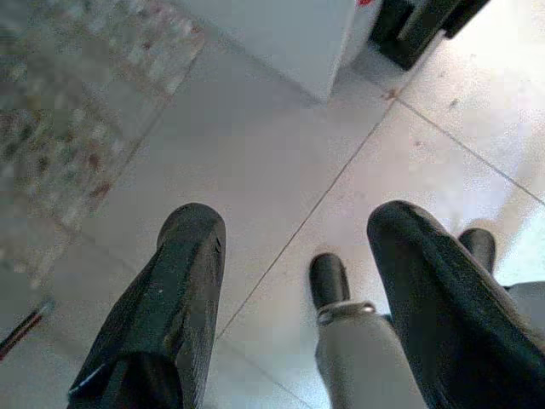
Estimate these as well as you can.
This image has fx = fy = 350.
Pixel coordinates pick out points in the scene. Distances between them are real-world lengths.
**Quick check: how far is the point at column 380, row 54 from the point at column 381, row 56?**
Approximately 3 millimeters.

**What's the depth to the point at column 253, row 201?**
Approximately 651 millimeters.

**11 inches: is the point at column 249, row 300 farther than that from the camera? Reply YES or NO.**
YES.

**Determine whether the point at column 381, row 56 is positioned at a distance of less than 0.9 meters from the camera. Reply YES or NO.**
YES.

